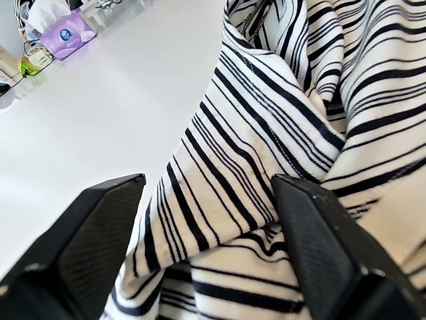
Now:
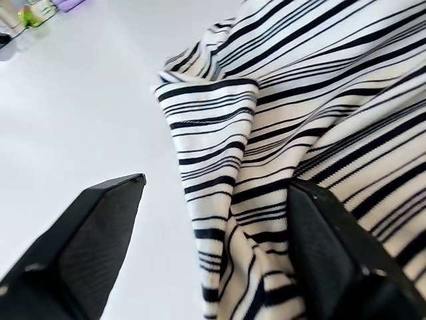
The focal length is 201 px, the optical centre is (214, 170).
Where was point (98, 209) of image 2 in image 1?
on the gripper
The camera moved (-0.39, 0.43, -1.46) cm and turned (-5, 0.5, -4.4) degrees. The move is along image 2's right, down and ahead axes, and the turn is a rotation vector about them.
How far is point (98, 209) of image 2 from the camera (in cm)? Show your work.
Same point in image 1: it moves with the camera, so can't triangulate
Estimated depth ~ 6.4 cm
